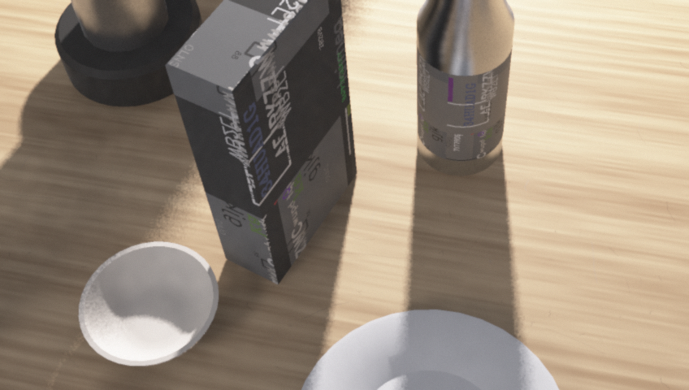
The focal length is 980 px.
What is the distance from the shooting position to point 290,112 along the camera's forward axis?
19.38 inches

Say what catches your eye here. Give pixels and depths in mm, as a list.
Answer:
- bowl (149,304): 564 mm
- box (268,123): 476 mm

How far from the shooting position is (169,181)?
619 mm

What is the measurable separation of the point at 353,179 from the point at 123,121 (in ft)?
0.531

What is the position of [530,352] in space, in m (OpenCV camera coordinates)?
(0.099, 0.083, 0.520)

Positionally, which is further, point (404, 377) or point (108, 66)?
point (108, 66)

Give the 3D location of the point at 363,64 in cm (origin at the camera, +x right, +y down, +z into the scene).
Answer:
(1.3, -8.8, 66.6)

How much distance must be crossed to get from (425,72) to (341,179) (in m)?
0.088

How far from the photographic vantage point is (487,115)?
56.5 cm

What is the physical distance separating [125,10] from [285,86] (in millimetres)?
185

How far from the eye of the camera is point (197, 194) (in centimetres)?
61.2

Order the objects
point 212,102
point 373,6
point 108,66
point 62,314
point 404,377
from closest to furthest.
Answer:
point 212,102, point 404,377, point 62,314, point 108,66, point 373,6

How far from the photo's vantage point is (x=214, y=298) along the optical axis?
1.777 ft

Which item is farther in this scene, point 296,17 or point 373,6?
point 373,6

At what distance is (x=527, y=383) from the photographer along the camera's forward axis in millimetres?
512

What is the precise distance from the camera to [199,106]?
457mm

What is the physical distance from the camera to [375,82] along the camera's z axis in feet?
2.151

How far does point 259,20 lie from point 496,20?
0.133 meters
